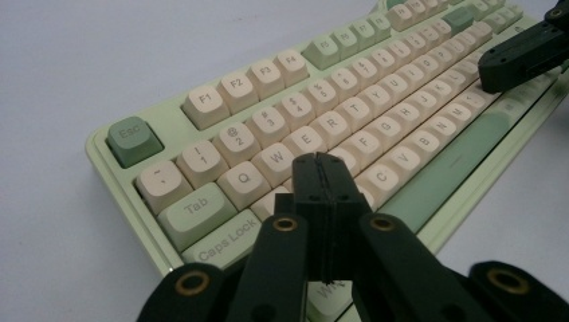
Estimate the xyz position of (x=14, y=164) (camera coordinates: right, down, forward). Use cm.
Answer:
(-14.5, 0.2, 15.4)

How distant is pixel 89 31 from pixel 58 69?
0.047 m

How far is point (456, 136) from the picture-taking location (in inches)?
6.73

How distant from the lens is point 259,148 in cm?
14.1

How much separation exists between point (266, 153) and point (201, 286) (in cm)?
8.5

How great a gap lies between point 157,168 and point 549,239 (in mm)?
208

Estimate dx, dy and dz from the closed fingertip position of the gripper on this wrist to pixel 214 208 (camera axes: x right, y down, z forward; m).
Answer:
(-0.038, 0.012, 0.004)

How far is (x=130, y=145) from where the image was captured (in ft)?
0.407

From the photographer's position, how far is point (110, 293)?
124mm

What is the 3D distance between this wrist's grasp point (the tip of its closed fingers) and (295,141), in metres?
0.034

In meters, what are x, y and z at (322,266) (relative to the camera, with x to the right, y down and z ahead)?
(0.010, 0.027, 0.076)

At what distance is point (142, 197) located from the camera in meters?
0.123

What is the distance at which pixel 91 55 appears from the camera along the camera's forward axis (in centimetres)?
21.1

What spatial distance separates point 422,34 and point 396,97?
7.3 cm

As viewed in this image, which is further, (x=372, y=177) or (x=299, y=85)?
(x=299, y=85)

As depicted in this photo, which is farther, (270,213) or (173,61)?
(173,61)

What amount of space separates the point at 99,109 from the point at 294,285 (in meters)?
0.185

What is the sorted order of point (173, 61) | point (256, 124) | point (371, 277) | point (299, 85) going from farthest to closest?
1. point (173, 61)
2. point (299, 85)
3. point (256, 124)
4. point (371, 277)

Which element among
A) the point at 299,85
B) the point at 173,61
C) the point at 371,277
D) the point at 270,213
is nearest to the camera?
the point at 371,277

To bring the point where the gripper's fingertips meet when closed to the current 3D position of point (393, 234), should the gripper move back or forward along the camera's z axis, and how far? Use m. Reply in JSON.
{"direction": "back", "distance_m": 0.049}

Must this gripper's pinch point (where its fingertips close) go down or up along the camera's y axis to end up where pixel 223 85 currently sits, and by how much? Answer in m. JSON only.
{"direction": "up", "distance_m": 0.046}

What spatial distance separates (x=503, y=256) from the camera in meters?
0.152

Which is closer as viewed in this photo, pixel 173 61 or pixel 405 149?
pixel 405 149

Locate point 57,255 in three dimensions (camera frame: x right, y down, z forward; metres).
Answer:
(-0.103, 0.043, 0.130)

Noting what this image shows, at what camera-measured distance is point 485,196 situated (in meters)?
0.174

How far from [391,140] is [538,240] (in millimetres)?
101

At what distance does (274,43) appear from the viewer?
0.797ft
